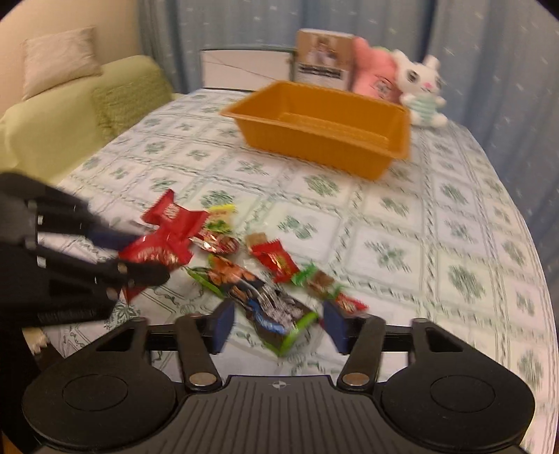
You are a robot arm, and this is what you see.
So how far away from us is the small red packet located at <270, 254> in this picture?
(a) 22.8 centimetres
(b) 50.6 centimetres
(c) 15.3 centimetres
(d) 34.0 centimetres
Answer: a
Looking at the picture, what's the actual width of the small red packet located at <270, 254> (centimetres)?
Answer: 2.2 centimetres
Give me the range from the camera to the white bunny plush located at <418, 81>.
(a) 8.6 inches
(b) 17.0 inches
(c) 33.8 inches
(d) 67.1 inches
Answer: b
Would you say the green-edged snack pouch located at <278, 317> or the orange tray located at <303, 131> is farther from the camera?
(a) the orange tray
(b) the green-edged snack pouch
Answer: a
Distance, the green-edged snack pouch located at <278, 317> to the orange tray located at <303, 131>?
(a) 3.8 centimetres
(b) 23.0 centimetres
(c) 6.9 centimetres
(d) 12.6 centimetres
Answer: b
